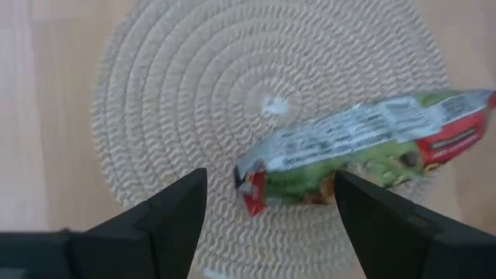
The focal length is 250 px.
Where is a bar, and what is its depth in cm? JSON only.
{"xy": [364, 143], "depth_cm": 12.3}
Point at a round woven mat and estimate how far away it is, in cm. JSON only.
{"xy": [194, 101], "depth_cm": 14.7}
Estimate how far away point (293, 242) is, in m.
0.146
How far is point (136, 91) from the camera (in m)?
0.147
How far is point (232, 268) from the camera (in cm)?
14.6
